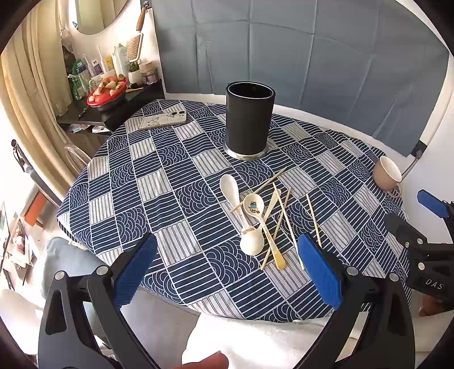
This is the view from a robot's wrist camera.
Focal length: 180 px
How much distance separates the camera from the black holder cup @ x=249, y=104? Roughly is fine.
31 cm

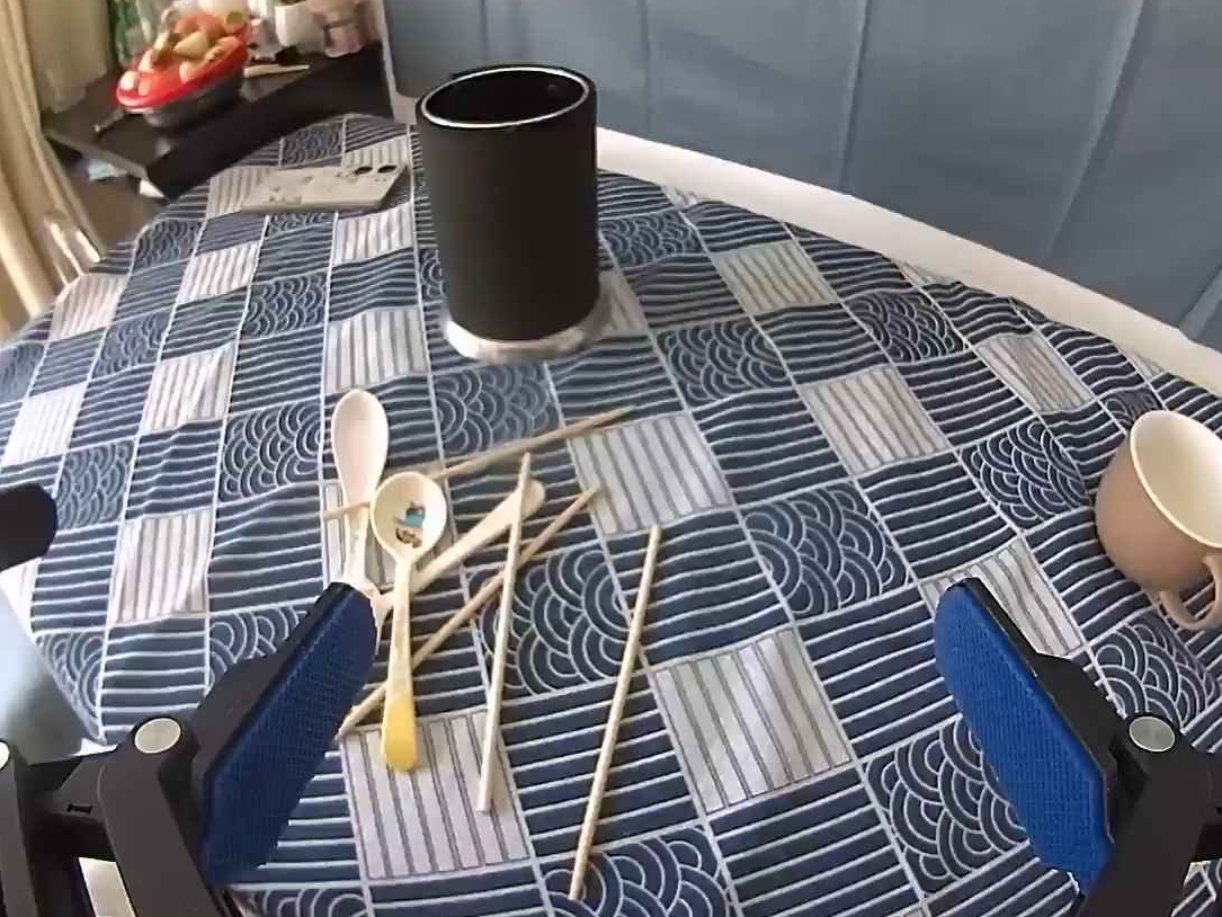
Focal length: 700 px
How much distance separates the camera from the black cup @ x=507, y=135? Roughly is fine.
34 cm

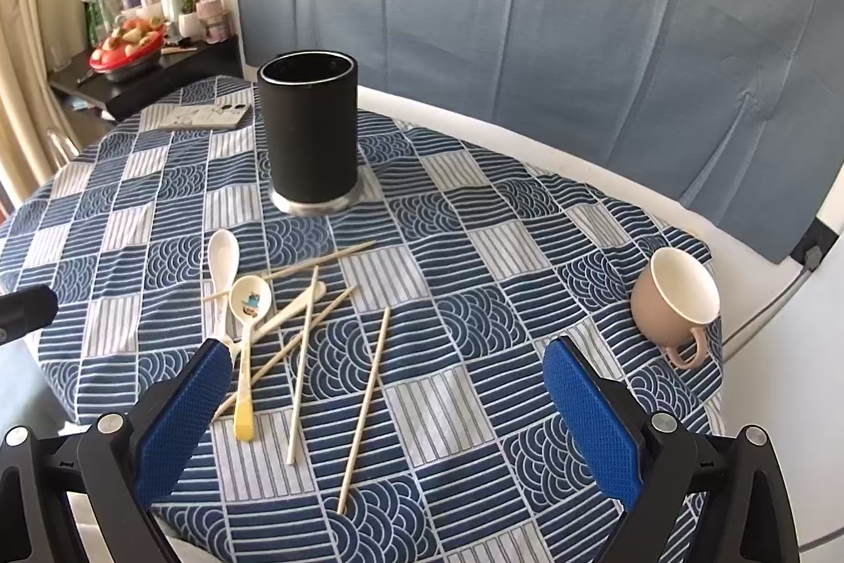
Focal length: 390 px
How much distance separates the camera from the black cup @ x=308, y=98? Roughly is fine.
35 cm

